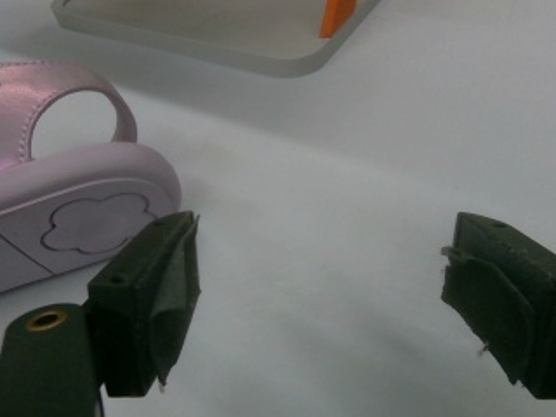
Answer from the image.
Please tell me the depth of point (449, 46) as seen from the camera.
The camera is 9.0 inches from point (449, 46).
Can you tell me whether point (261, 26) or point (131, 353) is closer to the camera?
Point (131, 353) is nearer.
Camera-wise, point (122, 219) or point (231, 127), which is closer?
Going with point (122, 219).
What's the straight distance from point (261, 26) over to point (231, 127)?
Close to 3.6 inches.
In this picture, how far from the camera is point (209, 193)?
About 6.9 inches.
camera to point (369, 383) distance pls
I'd estimate 4.6 inches.
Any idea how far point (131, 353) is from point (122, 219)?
Best guess: 3.1 inches.
